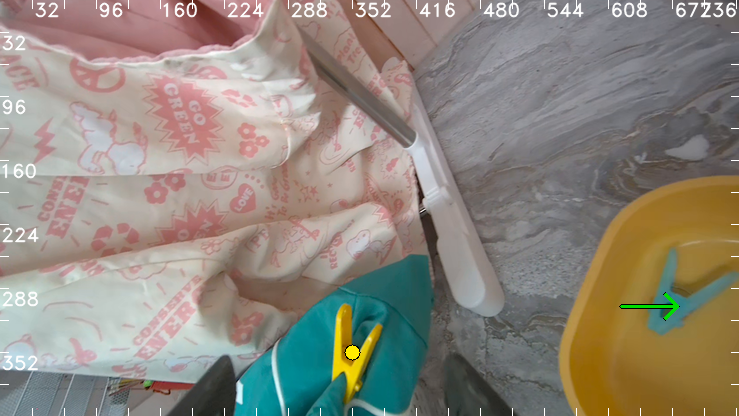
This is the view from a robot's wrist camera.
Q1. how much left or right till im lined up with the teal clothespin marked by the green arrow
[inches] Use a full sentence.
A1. To be in line with the teal clothespin marked by the green arrow, the fingertips should slide 8.8 in right.

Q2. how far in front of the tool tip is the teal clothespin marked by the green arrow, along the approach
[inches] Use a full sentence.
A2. Moving straight along its axis, the tool tip reaches the level of the teal clothespin marked by the green arrow after 3.5 in.

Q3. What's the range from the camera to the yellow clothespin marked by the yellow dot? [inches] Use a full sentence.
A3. The camera depth at the yellow clothespin marked by the yellow dot is 7.5 in.

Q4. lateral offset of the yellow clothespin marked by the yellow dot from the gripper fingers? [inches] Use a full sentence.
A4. The side offset from the fingertips to the yellow clothespin marked by the yellow dot works out to 0.2 in right.

